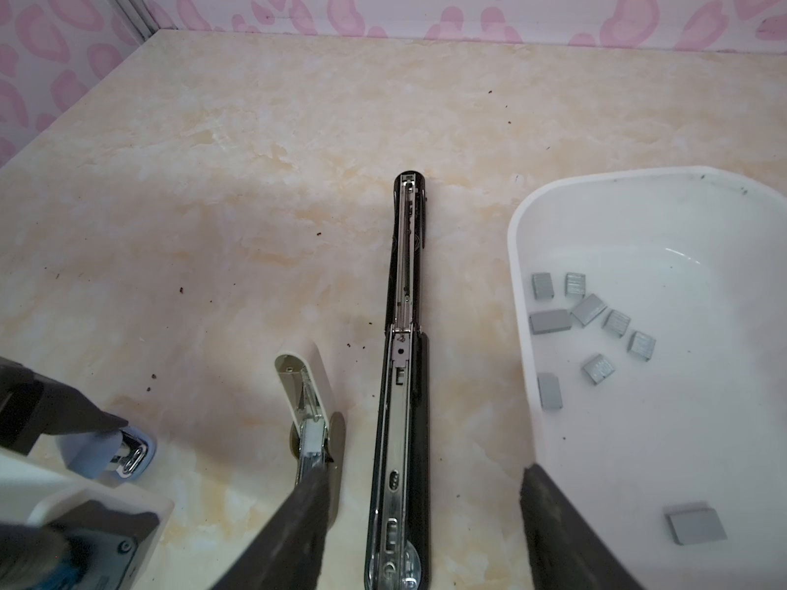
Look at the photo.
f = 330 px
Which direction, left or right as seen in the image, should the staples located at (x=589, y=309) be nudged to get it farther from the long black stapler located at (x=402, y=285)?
right
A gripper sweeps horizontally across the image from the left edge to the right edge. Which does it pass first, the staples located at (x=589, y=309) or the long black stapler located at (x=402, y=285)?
the long black stapler
